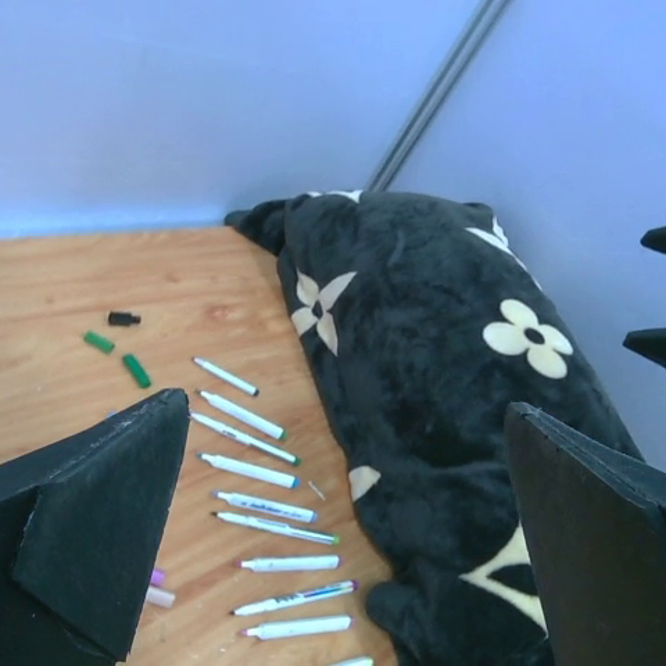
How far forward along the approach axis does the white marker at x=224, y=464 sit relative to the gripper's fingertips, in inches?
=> approximately 6.8 inches
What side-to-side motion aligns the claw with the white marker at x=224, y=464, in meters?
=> left 0.128 meters
